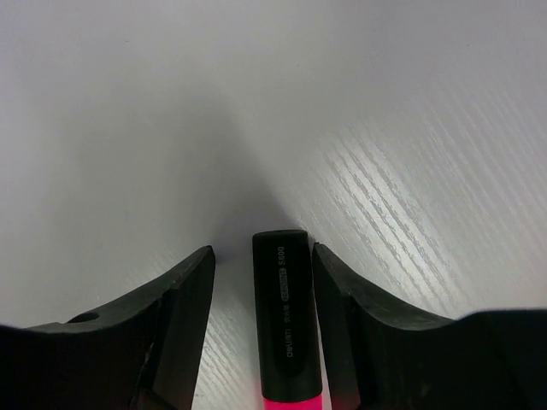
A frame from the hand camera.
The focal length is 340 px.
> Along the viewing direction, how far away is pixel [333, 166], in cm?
15 centimeters
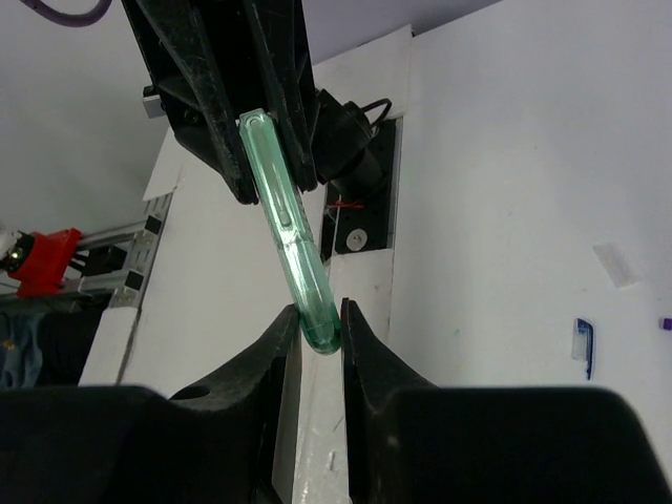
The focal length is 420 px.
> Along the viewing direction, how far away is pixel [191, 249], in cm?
71 centimeters
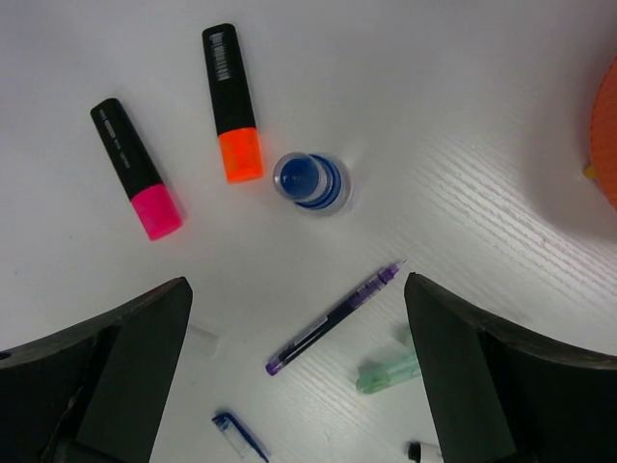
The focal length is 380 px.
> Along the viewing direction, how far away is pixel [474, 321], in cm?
9 centimeters
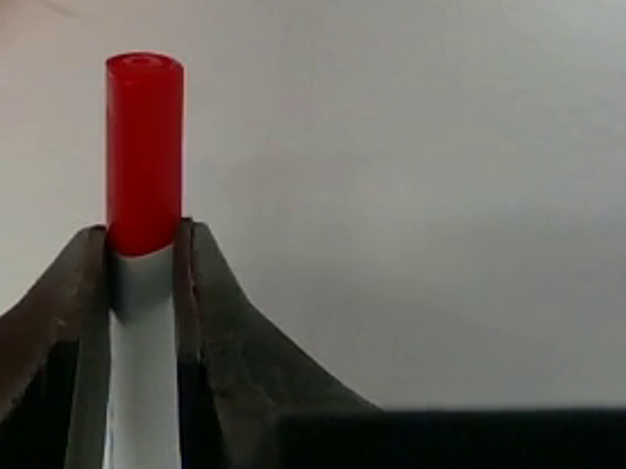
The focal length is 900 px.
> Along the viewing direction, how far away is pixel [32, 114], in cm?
26 centimeters
